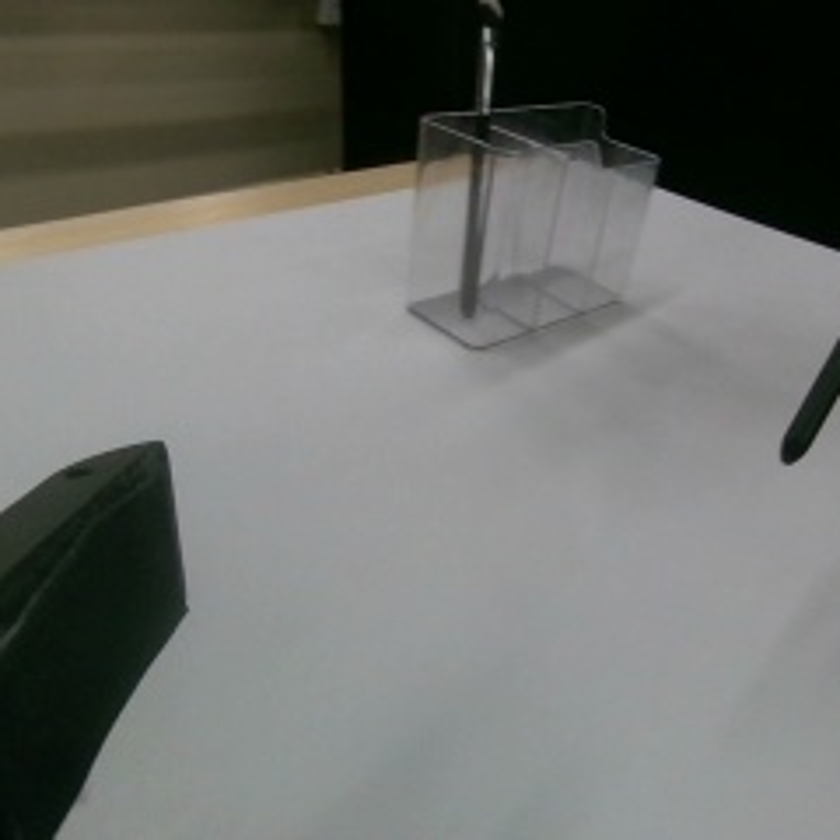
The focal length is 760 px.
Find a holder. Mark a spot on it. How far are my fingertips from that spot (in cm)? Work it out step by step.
Where the fingertips would meet: pixel (524, 471), depth ≈ 11.4 cm
Holder: pixel (533, 187), depth ≈ 34.7 cm
Forward = object depth − fingertip depth = 34.7 − 11.4 = 23.3 cm
Right of the fingertips ≈ 2.4 cm
Down from the fingertips ≈ -11.5 cm
Distance = √(forward² + right² + down²) = √(23.3² + 2.4² + (-11.5)²) = 26.1 cm
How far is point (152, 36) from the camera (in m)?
1.427
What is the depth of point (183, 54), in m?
1.486
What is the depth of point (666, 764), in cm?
20.5
